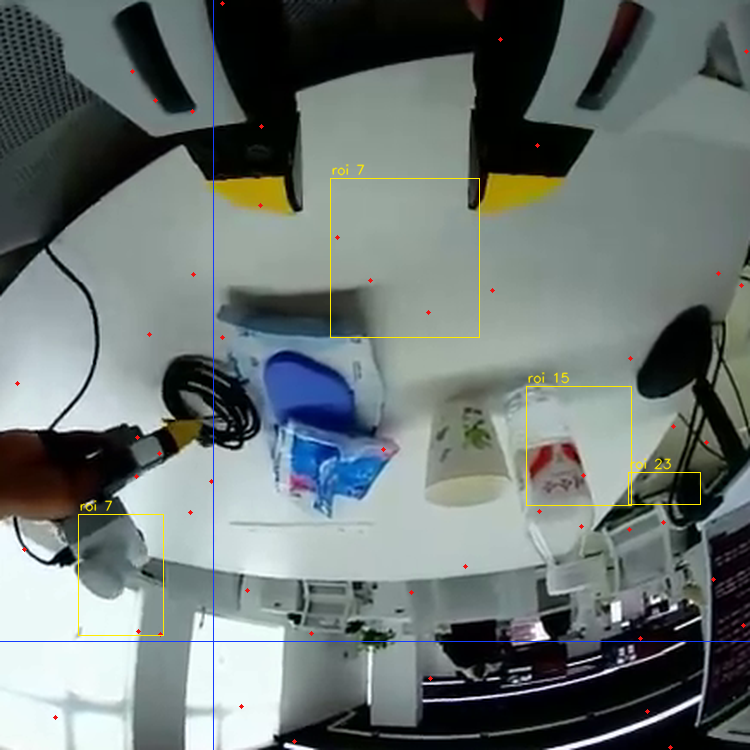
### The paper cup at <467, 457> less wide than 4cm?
No

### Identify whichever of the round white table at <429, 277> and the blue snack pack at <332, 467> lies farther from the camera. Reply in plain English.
The farther one is the blue snack pack.

